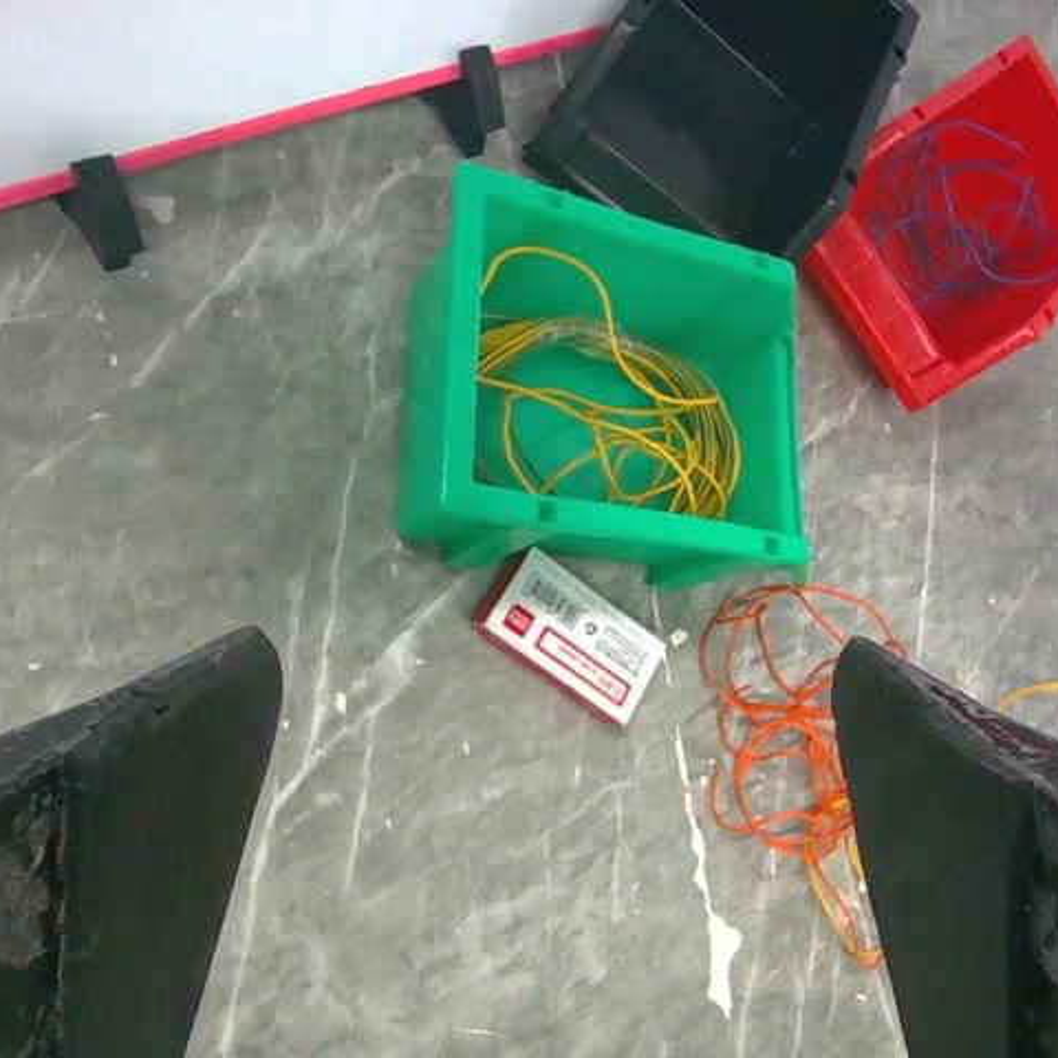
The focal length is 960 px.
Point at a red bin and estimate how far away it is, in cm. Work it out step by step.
Location: (992, 314)
Edge pixels: (895, 119), (1040, 338)
Size in pixels = √((1040 − 895)² + (338 − 119)²) = 263 px
Real size ≈ 12.3 cm
Depth = focal length × real size ÷ size in pixels = 960 × 12.3 ÷ 263 = 44.9 cm
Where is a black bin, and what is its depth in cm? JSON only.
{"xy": [713, 120], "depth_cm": 48.5}
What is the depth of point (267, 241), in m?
0.358
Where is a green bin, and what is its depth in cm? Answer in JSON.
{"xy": [699, 292], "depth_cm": 37.8}
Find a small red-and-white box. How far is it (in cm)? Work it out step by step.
Location: (549, 622)
Edge pixels: (498, 583), (644, 686)
Size in pixels = √((644 − 498)² + (686 − 583)²) = 179 px
Real size ≈ 7.1 cm
Depth = focal length × real size ÷ size in pixels = 960 × 7.1 ÷ 179 = 38.1 cm
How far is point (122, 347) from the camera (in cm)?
32.4
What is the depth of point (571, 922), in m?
0.356
